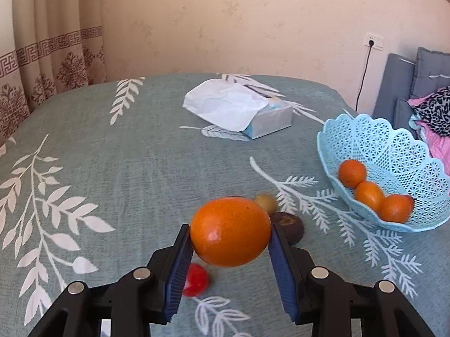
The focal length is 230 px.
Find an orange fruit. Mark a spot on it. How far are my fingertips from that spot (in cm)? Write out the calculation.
Where the fingertips would meet: pixel (229, 231), depth ≈ 13.1 cm
Orange fruit: pixel (229, 230), depth ≈ 9.9 cm
Ahead = object depth - fingertip depth = 9.9 - 13.1 = -3.2 cm
Right of the fingertips ≈ 0.0 cm
Down from the fingertips ≈ -0.9 cm
Distance = √(ahead² + right² + down²) = √((-3.2)² + 0.0² + (-0.9)²) = 3.3 cm
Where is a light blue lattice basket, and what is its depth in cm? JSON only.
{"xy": [399, 163], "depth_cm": 29.5}
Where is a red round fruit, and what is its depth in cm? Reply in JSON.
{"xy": [196, 280], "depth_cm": 16.1}
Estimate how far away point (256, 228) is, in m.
0.103
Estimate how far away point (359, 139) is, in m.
0.322
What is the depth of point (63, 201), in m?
0.224
